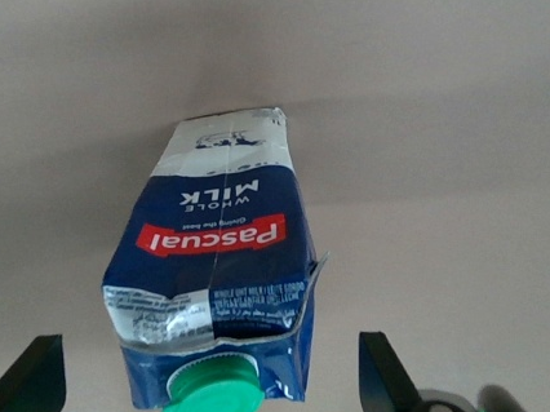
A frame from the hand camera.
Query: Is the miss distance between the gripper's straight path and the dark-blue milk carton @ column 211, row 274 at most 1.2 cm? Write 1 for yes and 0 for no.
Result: 0
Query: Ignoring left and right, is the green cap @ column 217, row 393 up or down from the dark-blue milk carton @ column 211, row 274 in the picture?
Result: down
